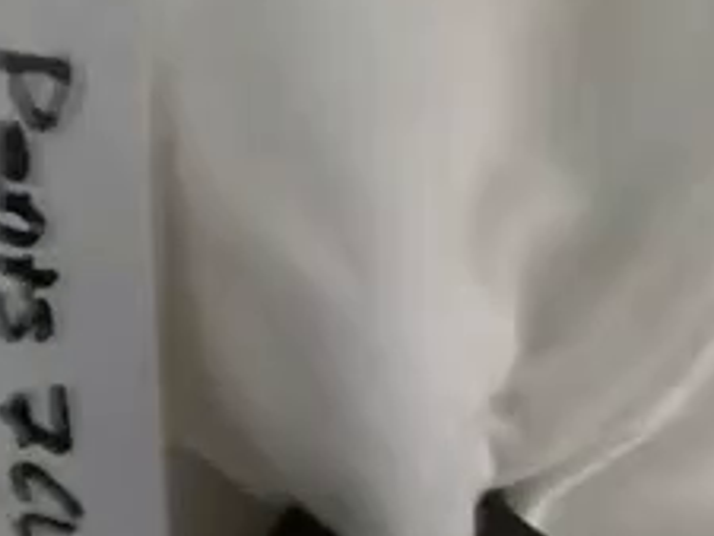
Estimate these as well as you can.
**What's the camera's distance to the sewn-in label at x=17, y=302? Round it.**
0.09 m

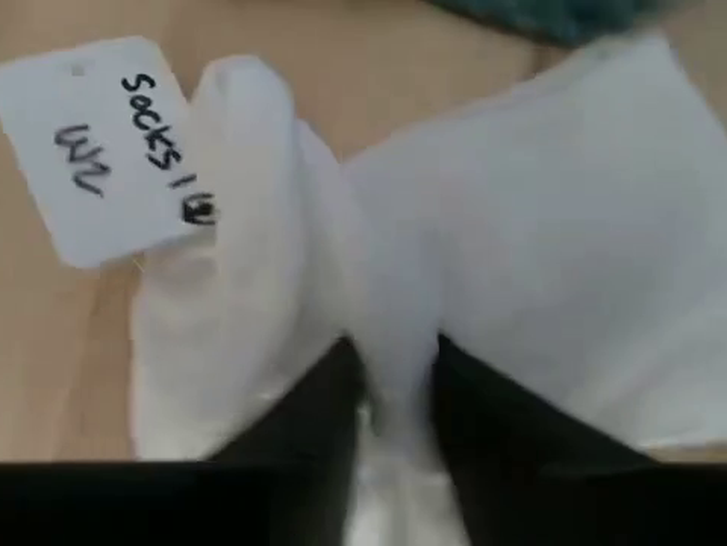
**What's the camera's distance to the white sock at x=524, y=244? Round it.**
0.11 m

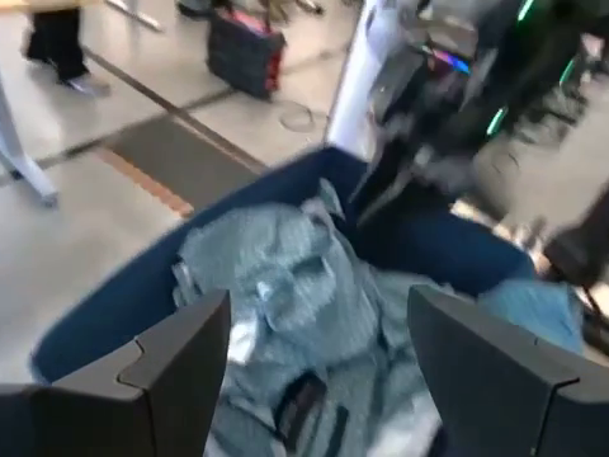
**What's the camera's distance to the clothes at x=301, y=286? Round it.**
0.36 m

